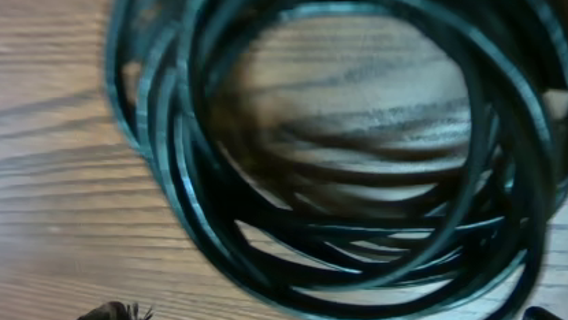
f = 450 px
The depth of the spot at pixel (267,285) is 142 mm.
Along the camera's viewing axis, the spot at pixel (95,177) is 193 mm out.
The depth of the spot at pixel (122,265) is 226 mm.
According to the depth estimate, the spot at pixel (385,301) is 163 mm from the camera.
